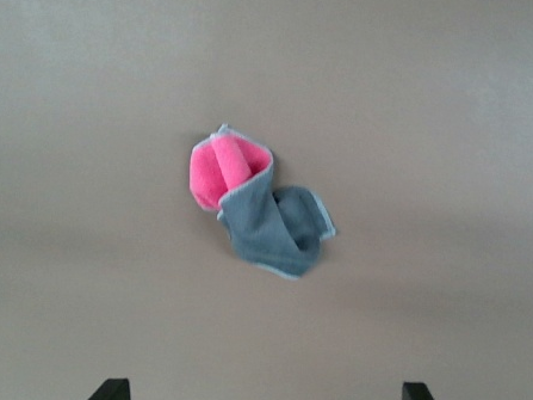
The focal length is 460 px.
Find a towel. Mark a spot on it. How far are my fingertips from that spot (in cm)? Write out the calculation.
Where the fingertips would meet: at (270, 391), depth: about 16.4 cm
Towel: at (278, 229), depth: about 48.4 cm
Forward = object depth - fingertip depth = 48.4 - 16.4 = 32.0 cm
Right of the fingertips: about -1.3 cm
Down from the fingertips: about -5.2 cm
Distance = sqrt(forward^2 + right^2 + down^2) = sqrt(32.0^2 + (-1.3)^2 + (-5.2)^2) = 32.4 cm
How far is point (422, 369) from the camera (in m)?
0.585
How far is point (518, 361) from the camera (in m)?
0.587
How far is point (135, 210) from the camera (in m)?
0.527
